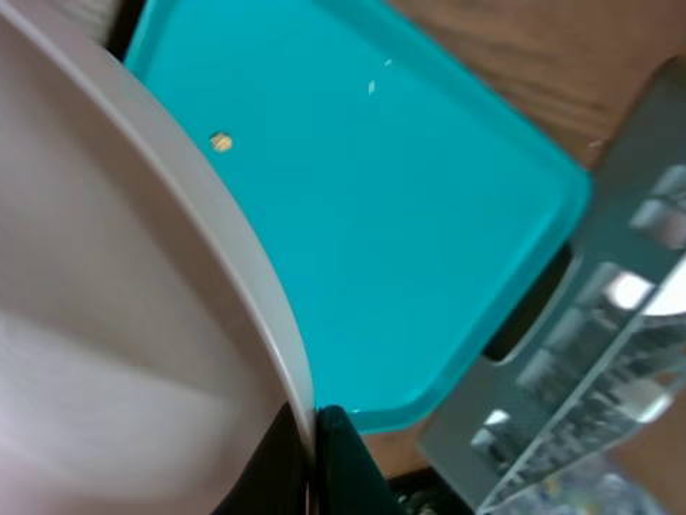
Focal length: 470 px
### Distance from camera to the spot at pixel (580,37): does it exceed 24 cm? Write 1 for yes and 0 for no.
1

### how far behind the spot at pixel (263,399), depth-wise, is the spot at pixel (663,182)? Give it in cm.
About 30.4 cm.

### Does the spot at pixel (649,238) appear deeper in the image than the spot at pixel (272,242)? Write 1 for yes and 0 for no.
1

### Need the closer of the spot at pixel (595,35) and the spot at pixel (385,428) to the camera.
The spot at pixel (595,35).

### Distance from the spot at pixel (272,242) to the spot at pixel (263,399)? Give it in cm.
About 17.3 cm.

